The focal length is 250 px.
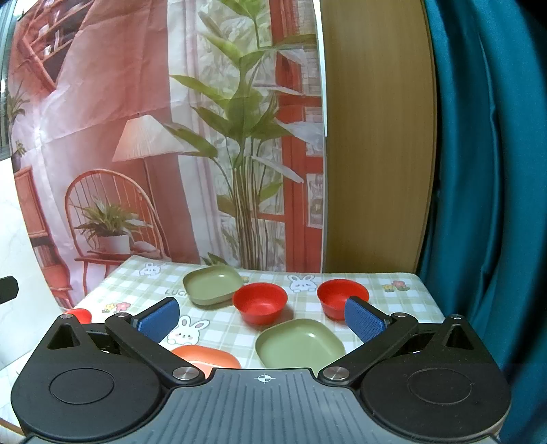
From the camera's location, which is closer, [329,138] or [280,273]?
[329,138]

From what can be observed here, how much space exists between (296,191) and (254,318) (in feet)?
1.144

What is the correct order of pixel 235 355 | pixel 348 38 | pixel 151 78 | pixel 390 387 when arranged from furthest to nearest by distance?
pixel 151 78 > pixel 348 38 > pixel 235 355 > pixel 390 387

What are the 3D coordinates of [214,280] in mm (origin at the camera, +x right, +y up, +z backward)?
(-128, -115, -693)

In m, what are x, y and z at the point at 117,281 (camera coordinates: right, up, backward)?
(-0.442, -0.133, -0.697)

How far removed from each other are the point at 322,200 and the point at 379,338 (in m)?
0.627

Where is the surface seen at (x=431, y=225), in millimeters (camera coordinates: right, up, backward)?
(489, 35, -624)

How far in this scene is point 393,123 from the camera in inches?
22.13

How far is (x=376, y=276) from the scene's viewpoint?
690mm

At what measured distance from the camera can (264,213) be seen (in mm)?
720

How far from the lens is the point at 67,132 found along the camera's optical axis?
0.630 meters

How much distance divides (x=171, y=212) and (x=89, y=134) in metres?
0.388

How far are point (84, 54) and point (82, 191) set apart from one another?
1.596ft

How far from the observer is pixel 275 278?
2.326 feet

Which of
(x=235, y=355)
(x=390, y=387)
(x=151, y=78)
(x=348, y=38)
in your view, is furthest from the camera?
(x=151, y=78)

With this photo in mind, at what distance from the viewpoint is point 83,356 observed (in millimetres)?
53

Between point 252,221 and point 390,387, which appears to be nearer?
point 390,387

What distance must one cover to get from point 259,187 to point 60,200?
29.99 inches

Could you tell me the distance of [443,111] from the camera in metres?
0.472

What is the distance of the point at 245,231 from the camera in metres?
0.759

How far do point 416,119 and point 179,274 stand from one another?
801 mm

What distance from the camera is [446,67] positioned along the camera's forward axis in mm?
407

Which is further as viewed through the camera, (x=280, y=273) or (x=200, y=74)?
(x=280, y=273)
